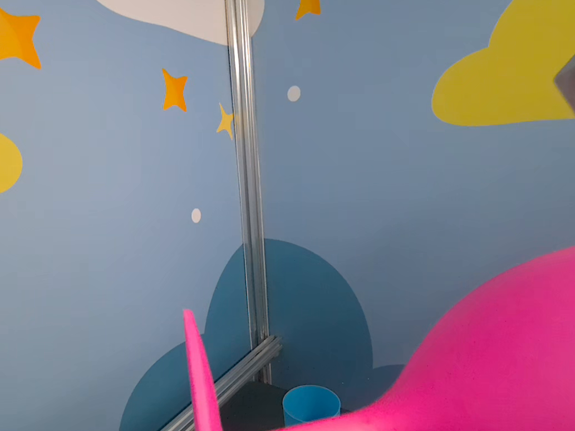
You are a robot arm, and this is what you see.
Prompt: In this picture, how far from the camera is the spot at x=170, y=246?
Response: Somewhere near 624mm.

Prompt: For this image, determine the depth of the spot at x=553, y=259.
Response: Around 106mm.

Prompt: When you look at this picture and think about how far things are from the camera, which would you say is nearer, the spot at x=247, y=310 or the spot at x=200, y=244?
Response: The spot at x=200, y=244 is in front.

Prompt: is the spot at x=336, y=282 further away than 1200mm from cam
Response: No

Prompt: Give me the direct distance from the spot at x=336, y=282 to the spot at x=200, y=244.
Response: They're about 289mm apart.

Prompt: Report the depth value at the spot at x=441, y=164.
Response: Depth: 673mm.

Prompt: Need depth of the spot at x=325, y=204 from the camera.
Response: Its depth is about 768mm.

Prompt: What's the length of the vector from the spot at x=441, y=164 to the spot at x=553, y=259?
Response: 597mm or so.

